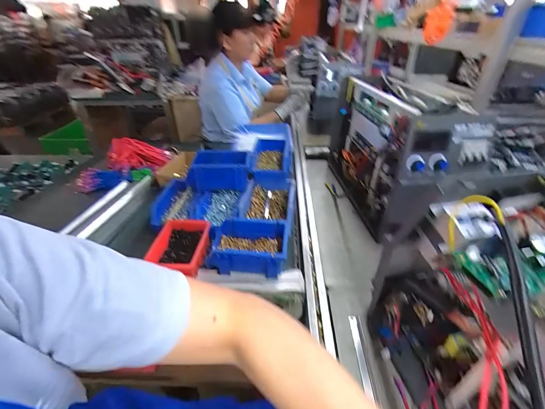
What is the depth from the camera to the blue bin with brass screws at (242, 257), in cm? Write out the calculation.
Edges: (207, 256), (287, 256)
Actual size across the line of sight: about 16.3 cm
Apparent size = 287 - 207 = 80 px
Focal length: about 270 px
Distance from the camera = focal length * actual size / apparent size = 270 * 16.3 / 80 = 55.0 cm
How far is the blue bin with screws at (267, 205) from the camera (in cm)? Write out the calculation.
Edges: (238, 203), (295, 203)
Actual size across the line of sight: about 14.0 cm
Apparent size = 295 - 238 = 57 px
Distance from the camera = focal length * actual size / apparent size = 270 * 14.0 / 57 = 66.3 cm
